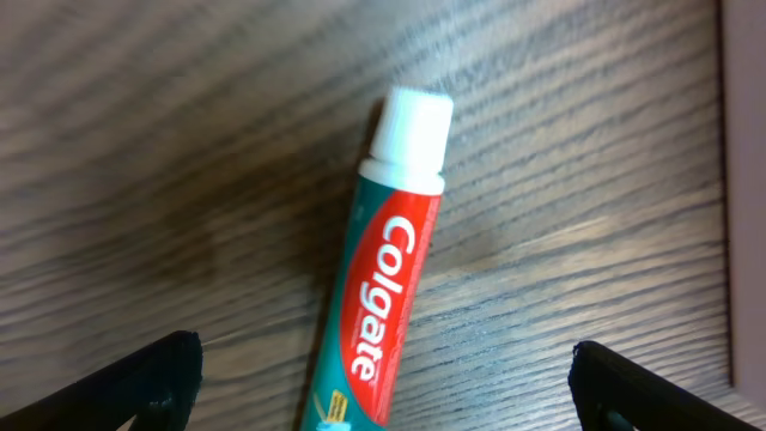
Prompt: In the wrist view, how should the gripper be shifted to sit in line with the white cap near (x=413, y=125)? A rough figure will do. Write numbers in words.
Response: Right one centimetre and up five centimetres

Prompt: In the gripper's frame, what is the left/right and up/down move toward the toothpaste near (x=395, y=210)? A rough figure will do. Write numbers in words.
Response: Right zero centimetres and up three centimetres

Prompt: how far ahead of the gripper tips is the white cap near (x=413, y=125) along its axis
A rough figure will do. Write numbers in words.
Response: Two centimetres

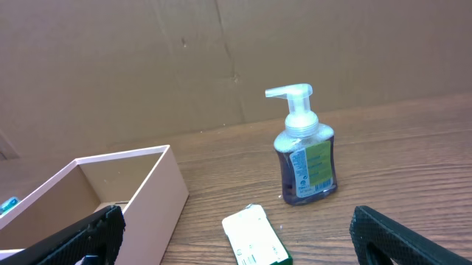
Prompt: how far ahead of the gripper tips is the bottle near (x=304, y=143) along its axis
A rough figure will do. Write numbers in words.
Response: Twenty centimetres

